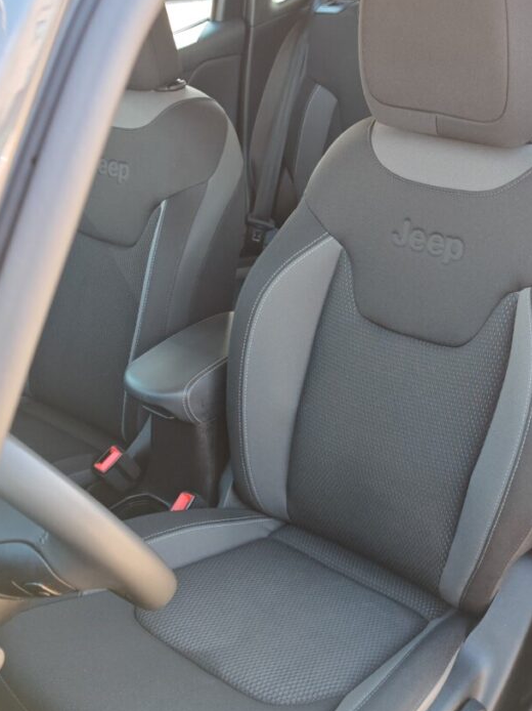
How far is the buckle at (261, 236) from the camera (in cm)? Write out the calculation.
Opposite edges: (256, 217), (256, 256)
Actual size ≈ 10.8 cm
Size in the image = 256 - 217 = 39 px
Focal length ≈ 820 px
Distance from the camera = focal length × actual size / size in the image = 820 × 10.8 / 39 = 227.1 cm
